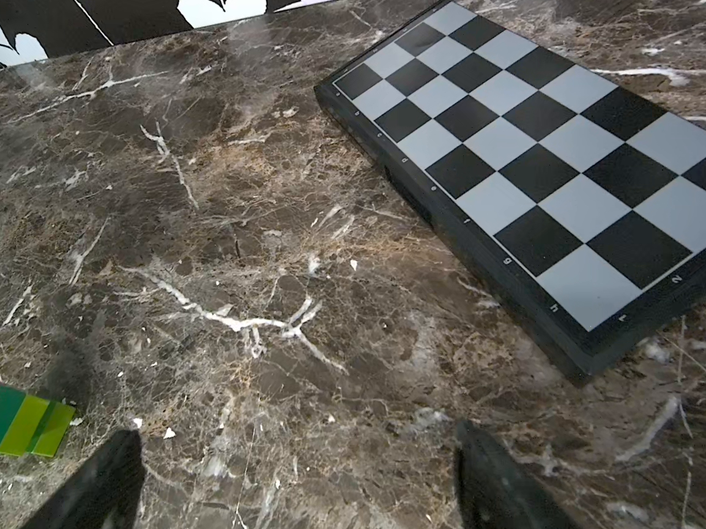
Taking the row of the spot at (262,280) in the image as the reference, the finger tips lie below it.
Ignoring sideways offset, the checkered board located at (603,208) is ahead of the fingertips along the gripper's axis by 14.5 cm.
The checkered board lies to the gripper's right.
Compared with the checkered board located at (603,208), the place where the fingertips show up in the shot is lower.
